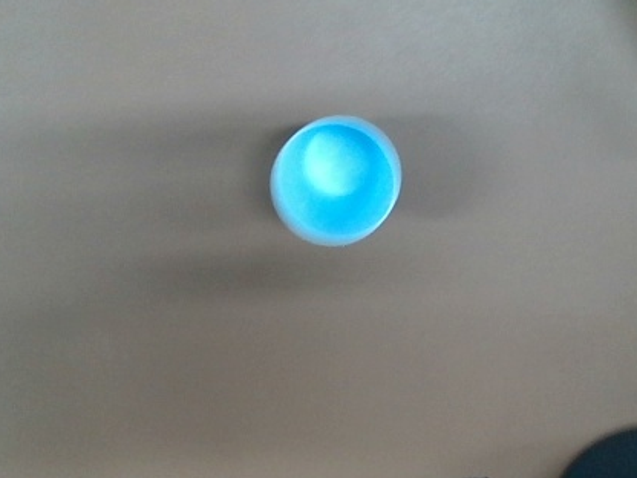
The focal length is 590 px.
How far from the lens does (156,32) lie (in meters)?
0.43

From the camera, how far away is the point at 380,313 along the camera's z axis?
47.8cm

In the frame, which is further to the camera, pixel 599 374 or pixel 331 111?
pixel 599 374

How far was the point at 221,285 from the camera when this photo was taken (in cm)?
48.1

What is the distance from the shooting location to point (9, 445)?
54.2 centimetres

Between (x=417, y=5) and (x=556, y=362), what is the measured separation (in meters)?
0.30

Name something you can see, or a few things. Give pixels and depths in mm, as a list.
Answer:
- bright blue cup (337, 181): 415 mm

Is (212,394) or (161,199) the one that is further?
(212,394)

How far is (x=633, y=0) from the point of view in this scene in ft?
1.31

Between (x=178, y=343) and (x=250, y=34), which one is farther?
(x=178, y=343)

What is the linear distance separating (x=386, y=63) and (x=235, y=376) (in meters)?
0.28

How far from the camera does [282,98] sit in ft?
1.43

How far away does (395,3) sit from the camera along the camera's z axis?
16.23 inches

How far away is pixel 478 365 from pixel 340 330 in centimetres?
11.8

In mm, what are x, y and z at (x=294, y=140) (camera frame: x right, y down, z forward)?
(-15, -64, 390)

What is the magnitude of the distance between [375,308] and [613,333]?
0.19m

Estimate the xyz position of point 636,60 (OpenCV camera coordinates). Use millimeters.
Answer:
(221, -124, 411)

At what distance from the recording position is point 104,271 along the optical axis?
48.4cm
